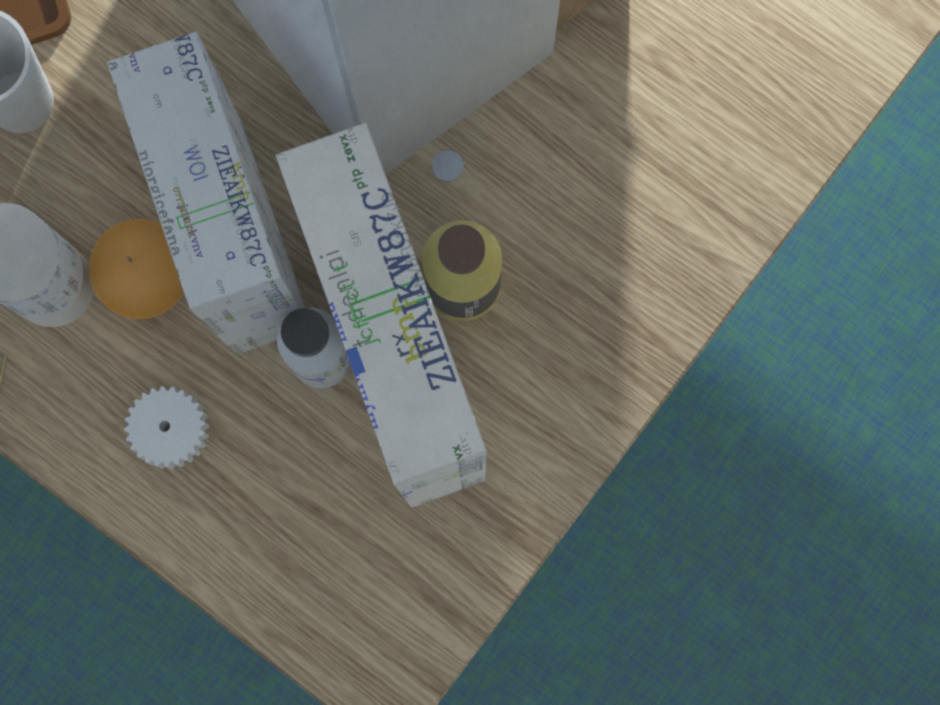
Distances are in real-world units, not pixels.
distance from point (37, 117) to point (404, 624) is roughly 0.44 meters
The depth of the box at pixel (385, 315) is 1.04 meters.
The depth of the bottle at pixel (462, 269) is 1.18 meters.
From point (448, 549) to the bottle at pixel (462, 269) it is 0.22 meters.
